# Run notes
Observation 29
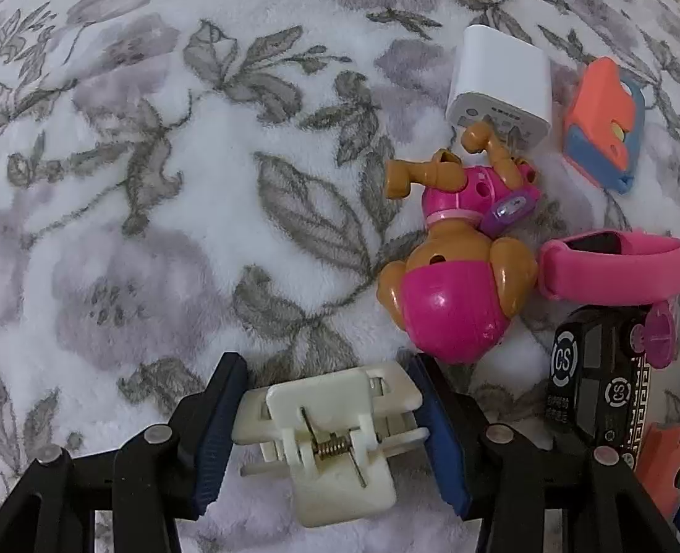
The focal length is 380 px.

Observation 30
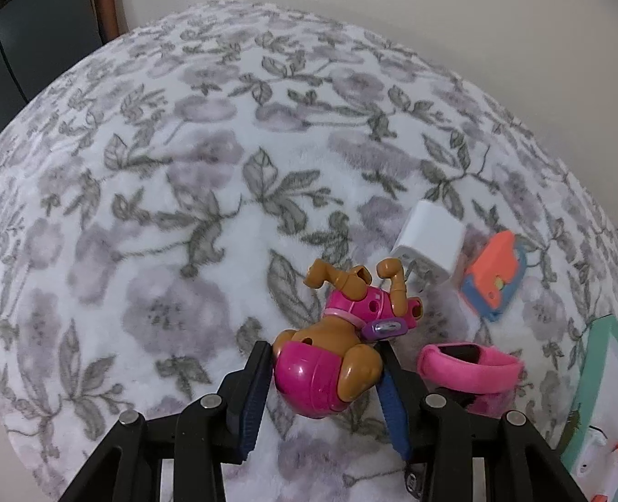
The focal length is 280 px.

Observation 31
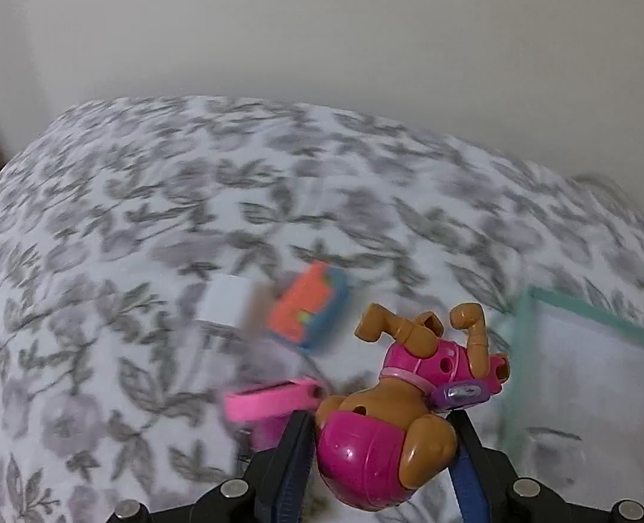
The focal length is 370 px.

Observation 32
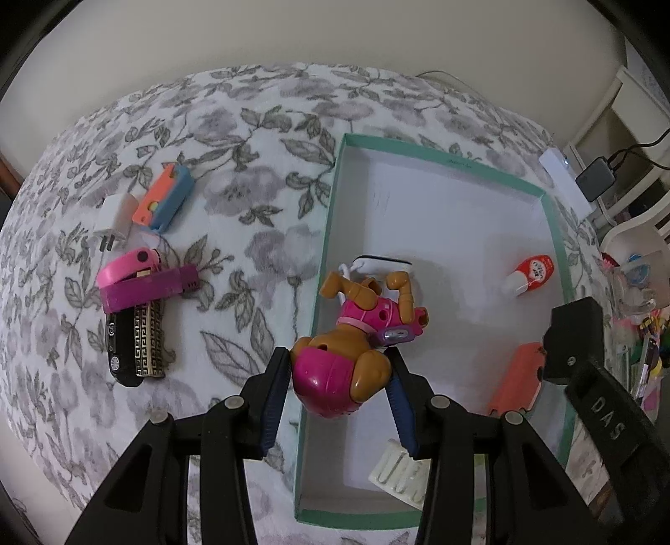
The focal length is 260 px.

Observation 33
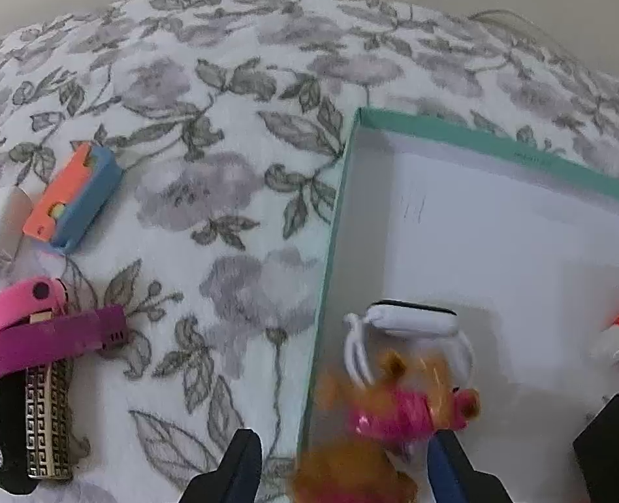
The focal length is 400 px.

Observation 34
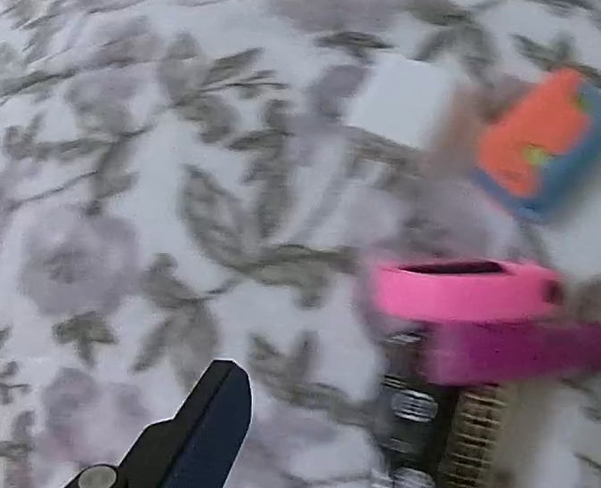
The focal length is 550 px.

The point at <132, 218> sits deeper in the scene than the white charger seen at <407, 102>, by 3.7 cm.
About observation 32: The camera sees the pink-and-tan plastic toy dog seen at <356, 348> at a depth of 10.3 cm.
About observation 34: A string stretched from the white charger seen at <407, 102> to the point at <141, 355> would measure 15.9 cm.
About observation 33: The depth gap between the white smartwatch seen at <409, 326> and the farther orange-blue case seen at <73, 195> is 5.2 cm.
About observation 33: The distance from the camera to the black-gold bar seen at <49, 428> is 14.3 cm.
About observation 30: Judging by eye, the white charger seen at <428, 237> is 16.7 cm from the camera.
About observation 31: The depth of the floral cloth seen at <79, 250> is 34.4 cm.
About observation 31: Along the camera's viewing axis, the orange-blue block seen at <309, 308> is 26.8 cm out.
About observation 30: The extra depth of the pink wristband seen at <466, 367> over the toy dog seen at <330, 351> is 2.1 cm.
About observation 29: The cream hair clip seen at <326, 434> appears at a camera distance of 8.9 cm.
